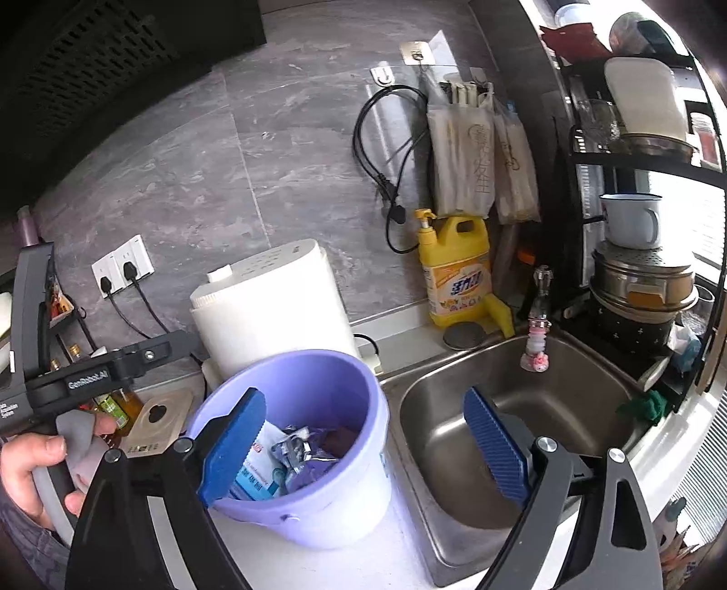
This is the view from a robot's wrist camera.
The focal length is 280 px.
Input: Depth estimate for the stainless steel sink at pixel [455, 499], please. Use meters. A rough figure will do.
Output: 0.36 m.
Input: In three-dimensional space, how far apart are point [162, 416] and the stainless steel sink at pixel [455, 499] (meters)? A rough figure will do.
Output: 0.60 m.
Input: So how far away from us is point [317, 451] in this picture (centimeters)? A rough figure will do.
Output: 24 cm.
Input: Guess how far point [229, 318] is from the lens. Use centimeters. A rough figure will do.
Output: 29 cm.
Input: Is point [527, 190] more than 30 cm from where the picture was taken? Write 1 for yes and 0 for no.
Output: 1
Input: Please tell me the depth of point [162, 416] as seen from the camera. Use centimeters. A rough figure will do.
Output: 46 cm.
